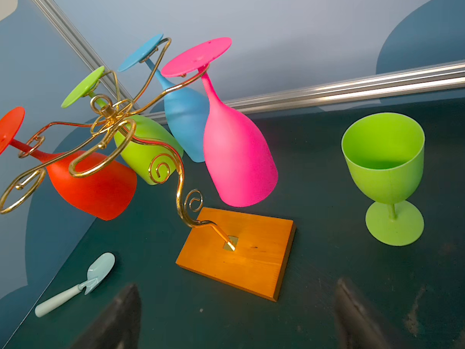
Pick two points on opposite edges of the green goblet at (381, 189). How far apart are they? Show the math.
True size ≈ 18.4 cm
Endpoints: (381, 242), (383, 112)
Size in the image = √((383 - 381)² + (242 - 112)²) = 130 px
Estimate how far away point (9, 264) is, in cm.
67.5
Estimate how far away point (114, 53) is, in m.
0.788
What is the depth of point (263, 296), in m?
0.393
